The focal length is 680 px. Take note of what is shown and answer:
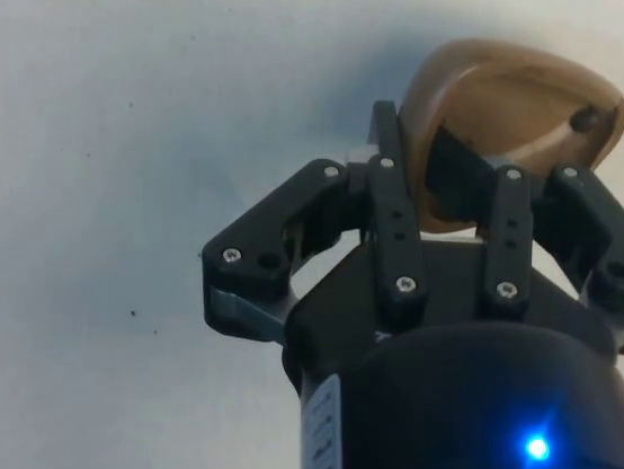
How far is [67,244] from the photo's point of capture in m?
0.373

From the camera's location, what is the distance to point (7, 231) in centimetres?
37.0

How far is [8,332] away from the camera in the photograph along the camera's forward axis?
0.418 meters

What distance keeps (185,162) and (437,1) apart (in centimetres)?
14.0

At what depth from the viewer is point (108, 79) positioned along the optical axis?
31.1 centimetres

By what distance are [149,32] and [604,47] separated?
19.3 cm

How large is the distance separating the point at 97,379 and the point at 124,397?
2.2cm

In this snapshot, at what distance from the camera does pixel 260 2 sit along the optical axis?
0.940 ft

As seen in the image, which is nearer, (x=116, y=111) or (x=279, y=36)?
(x=279, y=36)

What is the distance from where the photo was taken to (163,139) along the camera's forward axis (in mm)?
329

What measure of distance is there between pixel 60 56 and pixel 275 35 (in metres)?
0.096

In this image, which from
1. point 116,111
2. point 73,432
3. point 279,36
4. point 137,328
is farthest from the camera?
point 73,432

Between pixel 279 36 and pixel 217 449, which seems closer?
pixel 279 36

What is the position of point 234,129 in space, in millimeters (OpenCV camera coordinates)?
(-36, -50, 323)

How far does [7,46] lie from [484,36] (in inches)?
8.16

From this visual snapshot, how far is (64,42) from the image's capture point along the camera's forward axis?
30.2 centimetres

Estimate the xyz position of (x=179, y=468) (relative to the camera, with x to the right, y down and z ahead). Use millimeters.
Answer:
(-95, 168, 497)

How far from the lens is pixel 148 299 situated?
1.296ft

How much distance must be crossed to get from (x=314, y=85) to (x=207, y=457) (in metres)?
0.297

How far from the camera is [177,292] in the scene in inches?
15.38

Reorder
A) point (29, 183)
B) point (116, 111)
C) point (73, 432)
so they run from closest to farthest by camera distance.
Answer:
point (116, 111), point (29, 183), point (73, 432)

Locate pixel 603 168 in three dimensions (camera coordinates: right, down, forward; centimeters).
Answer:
(13.8, -3.1, 32.6)
